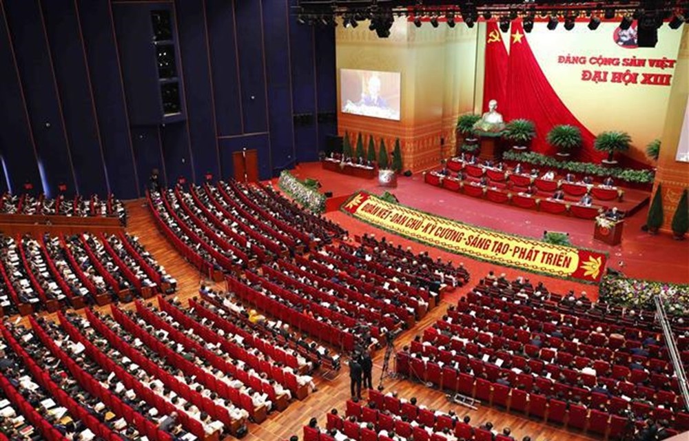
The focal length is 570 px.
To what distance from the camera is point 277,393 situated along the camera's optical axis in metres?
13.2

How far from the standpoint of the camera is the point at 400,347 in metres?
15.7

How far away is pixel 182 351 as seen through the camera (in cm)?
1445

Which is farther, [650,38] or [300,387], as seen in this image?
[650,38]

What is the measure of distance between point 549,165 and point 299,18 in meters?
13.8

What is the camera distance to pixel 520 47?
2911 cm

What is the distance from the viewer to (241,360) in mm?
14305

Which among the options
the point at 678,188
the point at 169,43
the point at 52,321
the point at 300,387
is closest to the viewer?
the point at 300,387

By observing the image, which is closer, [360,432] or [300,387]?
[360,432]

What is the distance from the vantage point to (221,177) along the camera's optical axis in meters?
31.6

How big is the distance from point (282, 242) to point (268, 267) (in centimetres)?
257

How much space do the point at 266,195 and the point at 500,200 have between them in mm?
10890

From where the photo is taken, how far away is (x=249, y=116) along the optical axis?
103 ft

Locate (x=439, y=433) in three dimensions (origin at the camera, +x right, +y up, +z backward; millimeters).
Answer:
(1913, -4261, -11438)

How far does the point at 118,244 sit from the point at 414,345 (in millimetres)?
12724

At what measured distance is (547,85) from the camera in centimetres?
2859

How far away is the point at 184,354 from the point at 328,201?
43.6 ft

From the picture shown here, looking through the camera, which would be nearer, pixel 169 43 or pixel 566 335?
pixel 566 335

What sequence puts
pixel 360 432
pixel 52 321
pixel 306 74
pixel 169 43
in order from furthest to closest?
pixel 306 74 → pixel 169 43 → pixel 52 321 → pixel 360 432

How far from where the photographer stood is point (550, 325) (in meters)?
15.2

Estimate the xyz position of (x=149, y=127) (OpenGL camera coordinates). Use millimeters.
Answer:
(-9866, 4697, -28922)

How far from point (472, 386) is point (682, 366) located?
4.49 meters

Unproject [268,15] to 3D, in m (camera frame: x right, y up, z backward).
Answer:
(-4.07, 10.96, -30.50)
